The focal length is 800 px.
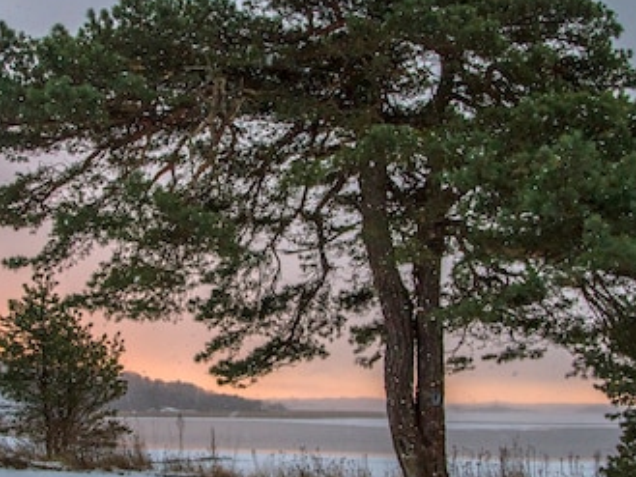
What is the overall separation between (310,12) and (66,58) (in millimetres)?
3250

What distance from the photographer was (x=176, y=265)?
32.4 ft

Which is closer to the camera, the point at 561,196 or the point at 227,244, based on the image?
the point at 561,196

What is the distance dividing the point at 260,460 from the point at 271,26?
1724 centimetres

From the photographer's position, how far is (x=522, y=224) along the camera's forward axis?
7.79m

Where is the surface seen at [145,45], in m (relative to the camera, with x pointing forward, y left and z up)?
(9.88, 2.13, 2.38)

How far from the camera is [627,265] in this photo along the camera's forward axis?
7269 millimetres

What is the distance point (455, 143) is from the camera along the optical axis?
8.34 meters

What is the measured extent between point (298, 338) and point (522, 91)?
16.6 ft

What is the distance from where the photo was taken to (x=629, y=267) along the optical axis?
24.6 ft

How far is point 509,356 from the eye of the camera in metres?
12.1

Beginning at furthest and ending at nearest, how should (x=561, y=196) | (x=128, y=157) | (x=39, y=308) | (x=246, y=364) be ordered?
(x=39, y=308) > (x=246, y=364) > (x=128, y=157) > (x=561, y=196)

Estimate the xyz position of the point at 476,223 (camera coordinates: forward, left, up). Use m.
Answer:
(8.80, -1.69, 0.16)

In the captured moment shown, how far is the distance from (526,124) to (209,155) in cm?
378

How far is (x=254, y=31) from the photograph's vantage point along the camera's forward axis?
10325 mm

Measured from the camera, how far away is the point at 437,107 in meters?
11.1

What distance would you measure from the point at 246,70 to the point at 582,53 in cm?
438

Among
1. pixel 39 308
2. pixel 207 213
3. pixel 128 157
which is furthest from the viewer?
pixel 39 308

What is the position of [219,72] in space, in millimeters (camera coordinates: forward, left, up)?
(10146, 1252, 2089)

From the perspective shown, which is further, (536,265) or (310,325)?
(310,325)

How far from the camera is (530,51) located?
32.7 feet

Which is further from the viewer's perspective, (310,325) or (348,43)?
(310,325)

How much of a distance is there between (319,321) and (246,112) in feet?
12.7
